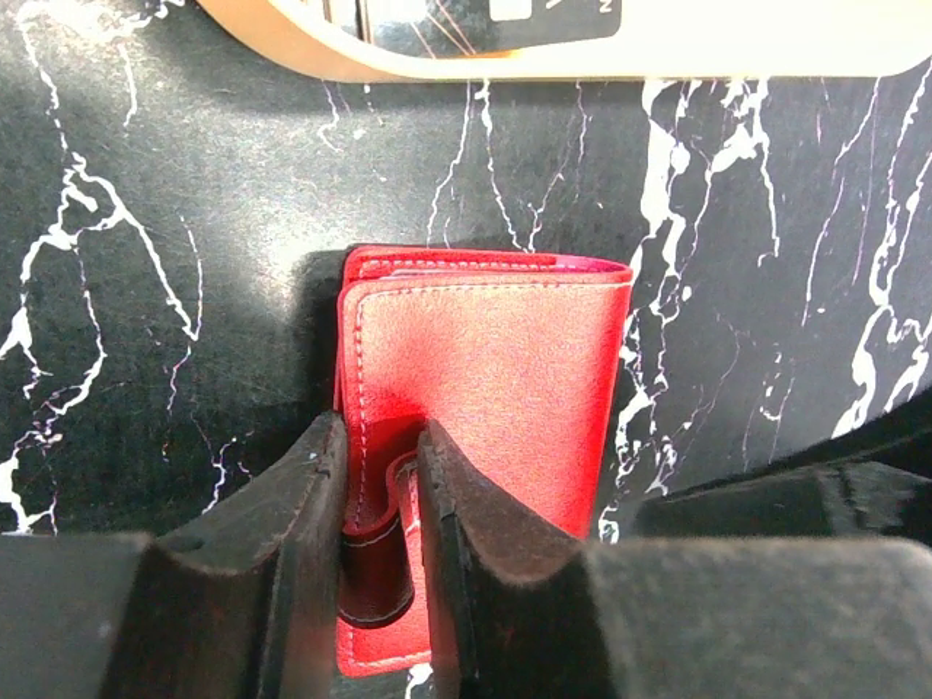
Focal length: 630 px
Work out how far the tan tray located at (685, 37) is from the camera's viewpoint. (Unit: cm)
16.3

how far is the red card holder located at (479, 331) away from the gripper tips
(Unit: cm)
3.3

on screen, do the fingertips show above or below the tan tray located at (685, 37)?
below

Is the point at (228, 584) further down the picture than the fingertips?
yes

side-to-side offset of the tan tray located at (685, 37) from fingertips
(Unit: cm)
right by 8.0

